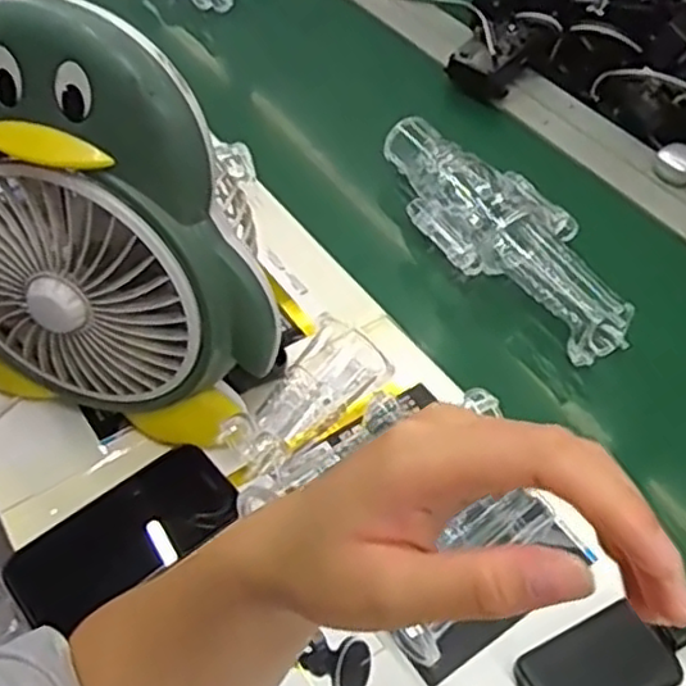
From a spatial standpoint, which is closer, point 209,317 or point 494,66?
point 209,317

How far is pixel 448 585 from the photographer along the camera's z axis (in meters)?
0.213

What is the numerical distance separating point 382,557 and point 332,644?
29.9cm

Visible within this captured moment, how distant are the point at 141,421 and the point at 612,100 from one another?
648mm

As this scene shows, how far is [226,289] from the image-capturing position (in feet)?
1.588

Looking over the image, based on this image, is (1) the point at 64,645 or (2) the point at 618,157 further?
(2) the point at 618,157

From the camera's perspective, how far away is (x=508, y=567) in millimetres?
205

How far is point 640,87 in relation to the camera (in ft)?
2.759

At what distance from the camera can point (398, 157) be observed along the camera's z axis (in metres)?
0.775

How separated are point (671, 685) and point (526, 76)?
26.62 inches

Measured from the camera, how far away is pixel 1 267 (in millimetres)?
501

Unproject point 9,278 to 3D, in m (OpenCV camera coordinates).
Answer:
(-0.216, -0.042, 0.508)

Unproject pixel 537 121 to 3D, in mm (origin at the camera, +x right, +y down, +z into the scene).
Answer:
(216, -246, 877)

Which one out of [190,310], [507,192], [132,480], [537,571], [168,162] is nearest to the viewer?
[537,571]

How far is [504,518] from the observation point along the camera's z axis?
0.501 m

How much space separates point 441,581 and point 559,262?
520mm

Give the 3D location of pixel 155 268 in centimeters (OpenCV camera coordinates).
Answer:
(-11.2, -4.4, 46.9)

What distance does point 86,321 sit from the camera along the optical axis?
0.503m

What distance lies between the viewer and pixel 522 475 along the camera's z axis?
0.673ft

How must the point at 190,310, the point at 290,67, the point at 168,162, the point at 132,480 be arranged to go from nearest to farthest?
the point at 168,162 → the point at 190,310 → the point at 132,480 → the point at 290,67

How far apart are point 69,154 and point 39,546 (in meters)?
0.256

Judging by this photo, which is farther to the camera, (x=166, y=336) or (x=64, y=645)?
(x=166, y=336)

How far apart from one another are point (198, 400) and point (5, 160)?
20.1cm
